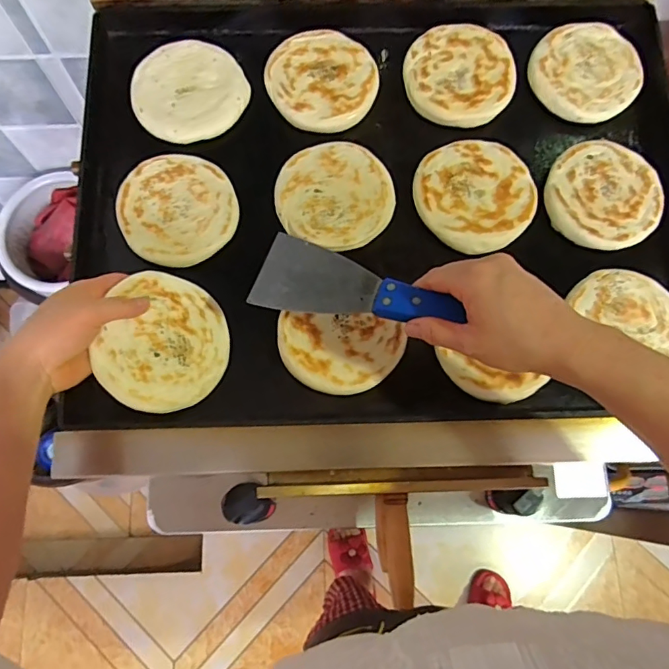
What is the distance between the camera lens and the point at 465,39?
0.59 metres

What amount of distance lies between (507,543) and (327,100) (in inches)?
47.12

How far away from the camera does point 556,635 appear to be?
0.28 meters

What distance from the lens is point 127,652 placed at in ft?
3.78

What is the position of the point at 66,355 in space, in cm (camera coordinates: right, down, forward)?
(-21.8, 1.9, 39.0)

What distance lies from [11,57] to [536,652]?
102.9cm

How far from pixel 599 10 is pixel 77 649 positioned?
1609mm

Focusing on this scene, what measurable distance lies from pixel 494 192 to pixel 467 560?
1062mm

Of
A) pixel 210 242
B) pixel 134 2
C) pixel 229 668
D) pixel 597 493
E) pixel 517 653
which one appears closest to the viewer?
pixel 517 653

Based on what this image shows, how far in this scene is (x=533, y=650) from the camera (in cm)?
26.4

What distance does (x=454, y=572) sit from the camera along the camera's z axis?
1242 millimetres

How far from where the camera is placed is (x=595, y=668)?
0.808ft

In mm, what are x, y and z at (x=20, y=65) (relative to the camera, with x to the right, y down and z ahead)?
(-505, -428, 814)

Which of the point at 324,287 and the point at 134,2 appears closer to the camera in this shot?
the point at 324,287

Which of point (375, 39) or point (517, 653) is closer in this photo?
point (517, 653)

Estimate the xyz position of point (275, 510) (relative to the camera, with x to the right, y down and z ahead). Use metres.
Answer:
(-0.082, 0.248, 0.662)

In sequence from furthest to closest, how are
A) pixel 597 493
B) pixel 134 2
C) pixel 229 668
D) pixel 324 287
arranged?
1. pixel 229 668
2. pixel 597 493
3. pixel 134 2
4. pixel 324 287

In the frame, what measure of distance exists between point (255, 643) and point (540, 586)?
2.511 ft

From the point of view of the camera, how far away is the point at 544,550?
4.179 ft

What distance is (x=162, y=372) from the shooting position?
457 mm

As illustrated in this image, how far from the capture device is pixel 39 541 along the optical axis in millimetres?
1296

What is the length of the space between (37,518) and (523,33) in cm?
156.0

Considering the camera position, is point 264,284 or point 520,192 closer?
point 264,284
